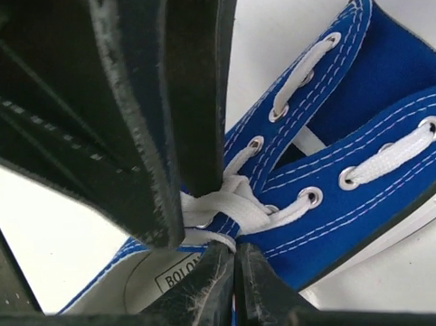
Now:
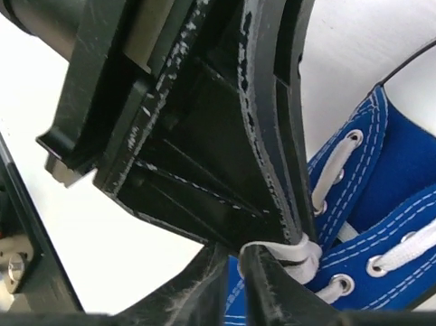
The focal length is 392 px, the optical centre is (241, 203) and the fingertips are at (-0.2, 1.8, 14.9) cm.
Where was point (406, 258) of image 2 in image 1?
[381, 171]
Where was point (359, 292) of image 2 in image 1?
[327, 205]
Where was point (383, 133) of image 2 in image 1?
[363, 33]
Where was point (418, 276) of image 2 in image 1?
[389, 194]
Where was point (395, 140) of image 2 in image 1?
[378, 43]
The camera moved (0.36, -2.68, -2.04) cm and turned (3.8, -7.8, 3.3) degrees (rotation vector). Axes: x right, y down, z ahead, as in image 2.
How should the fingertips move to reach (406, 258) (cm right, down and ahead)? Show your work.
Same point in image 1: (381, 171)
Lens distortion: small
Corrected for the turn = (381, 171) rotated by (-3.8, 7.8, -3.3) degrees = (442, 186)
Shift in y = 186 - 258 = -72 px
Pixels from centre = 186 - 203 = -17 px
Depth = (focal length × move down - pixels from centre × move ahead) / shift = (392 × (-2.68) - (-17) × (-2.04)) / (-72) = (-1050.56 - 34.68) / (-72) = -1085.24 / (-72) = 15.1 cm
Right of the camera = (x - centre x) × depth / focal length = (406 - 241) × 15.1 / 392 = 6.4 cm
Down from the camera = (y - centre y) × depth / focal length = (258 - 203) × 15.1 / 392 = 2.1 cm
Offset = (right, down, depth) - fingertips = (6.4, 2.1, 15.1) - (-0.2, 1.8, 14.9) = (6.6, 0.3, 0.2) cm
Between the fingers? no
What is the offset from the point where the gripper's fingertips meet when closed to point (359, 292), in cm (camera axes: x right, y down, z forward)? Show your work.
Same point in image 1: (327, 205)
Lens distortion: small
Corrected for the turn = (327, 205) rotated by (-3.8, 7.8, -3.3) degrees = (386, 225)
Shift in y = 225 - 292 = -67 px
Pixels from centre = 225 - 203 = 22 px
Depth = (focal length × move down - pixels from centre × move ahead) / shift = (392 × (-2.68) - 22 × (-2.04)) / (-67) = (-1050.56 - (-44.88)) / (-67) = -1005.68 / (-67) = 15.0 cm
Right of the camera = (x - centre x) × depth / focal length = (359 - 241) × 15.0 / 392 = 4.5 cm
Down from the camera = (y - centre y) × depth / focal length = (292 - 203) × 15.0 / 392 = 3.4 cm
Offset = (right, down, depth) - fingertips = (4.5, 3.4, 15.0) - (-0.2, 1.8, 14.9) = (4.7, 1.6, 0.1) cm
Between the fingers? maybe
